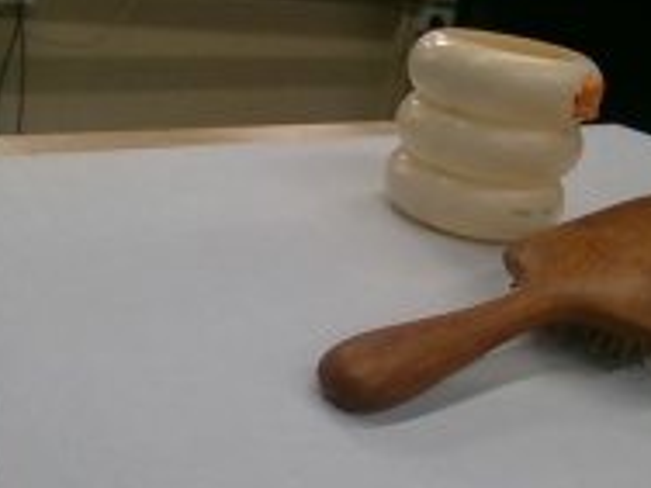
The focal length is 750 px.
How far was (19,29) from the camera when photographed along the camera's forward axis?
1.491 metres

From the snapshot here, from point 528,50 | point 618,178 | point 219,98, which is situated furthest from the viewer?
point 219,98

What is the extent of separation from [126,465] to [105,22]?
153.4 centimetres

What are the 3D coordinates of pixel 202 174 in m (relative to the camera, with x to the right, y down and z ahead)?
(-0.074, -0.041, 0.450)

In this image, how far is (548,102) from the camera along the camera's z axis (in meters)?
0.390

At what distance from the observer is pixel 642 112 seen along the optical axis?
3.302 ft

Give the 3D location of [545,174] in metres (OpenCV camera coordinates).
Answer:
(0.115, -0.036, 0.410)

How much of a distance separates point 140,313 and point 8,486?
10.5 cm

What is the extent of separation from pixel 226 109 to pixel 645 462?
64.87 inches

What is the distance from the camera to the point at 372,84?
2.027 m

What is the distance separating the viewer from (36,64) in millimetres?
1539

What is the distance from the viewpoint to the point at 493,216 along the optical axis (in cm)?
41.3

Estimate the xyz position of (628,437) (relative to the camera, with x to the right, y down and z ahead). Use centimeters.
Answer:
(10.6, 6.9, 26.8)

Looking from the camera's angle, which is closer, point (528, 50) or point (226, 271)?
point (226, 271)

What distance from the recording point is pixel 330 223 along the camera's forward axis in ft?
1.357

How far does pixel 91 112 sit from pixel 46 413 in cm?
152.0

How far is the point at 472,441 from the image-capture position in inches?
9.84

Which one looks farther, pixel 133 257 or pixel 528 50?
pixel 528 50

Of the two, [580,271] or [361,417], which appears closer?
[361,417]

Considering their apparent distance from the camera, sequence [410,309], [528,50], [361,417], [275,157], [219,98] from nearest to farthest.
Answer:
1. [361,417]
2. [410,309]
3. [528,50]
4. [275,157]
5. [219,98]

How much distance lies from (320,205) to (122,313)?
17.5 centimetres

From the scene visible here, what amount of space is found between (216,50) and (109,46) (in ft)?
0.832

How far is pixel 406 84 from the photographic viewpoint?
2.091 meters
